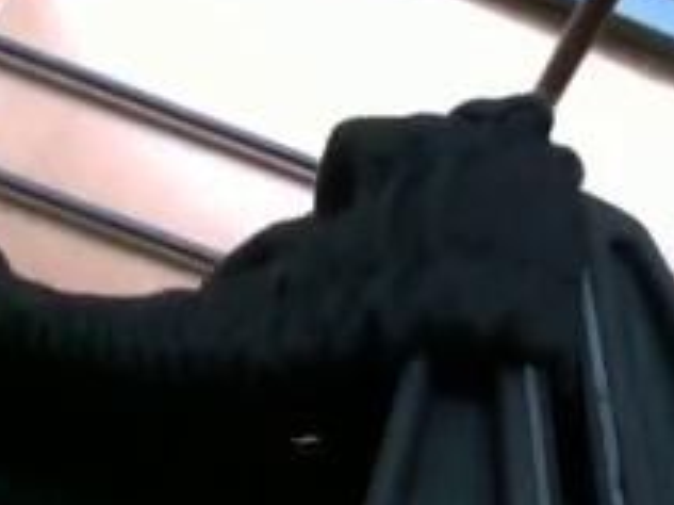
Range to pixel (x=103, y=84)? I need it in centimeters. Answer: 135.3 cm
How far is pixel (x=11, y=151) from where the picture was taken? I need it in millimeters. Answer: 1333 mm
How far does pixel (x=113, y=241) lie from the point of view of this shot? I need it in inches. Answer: 51.6 in
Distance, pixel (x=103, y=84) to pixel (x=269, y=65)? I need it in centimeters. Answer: 21.2 cm
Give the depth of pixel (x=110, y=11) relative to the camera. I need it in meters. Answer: 1.394 m
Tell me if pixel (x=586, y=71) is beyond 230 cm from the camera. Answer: nope
